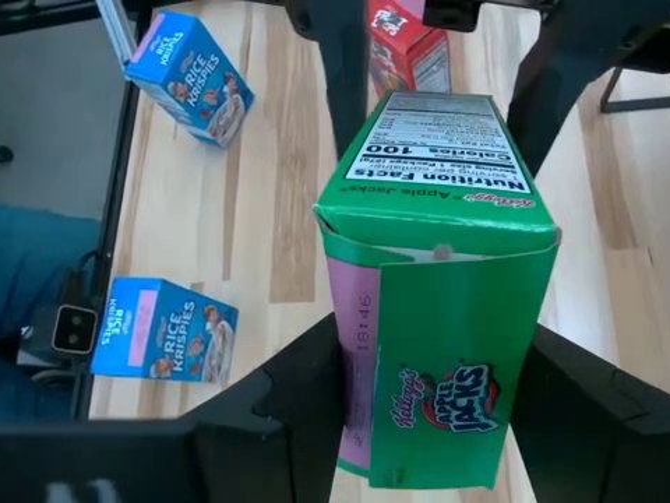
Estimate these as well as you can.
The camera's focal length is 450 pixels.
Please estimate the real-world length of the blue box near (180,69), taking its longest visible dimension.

Approximately 12.4 cm.

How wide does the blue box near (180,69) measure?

Approximately 8.0 cm.

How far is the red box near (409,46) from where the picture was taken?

Approximately 35.2 cm.

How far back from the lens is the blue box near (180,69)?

Approximately 40.9 cm.

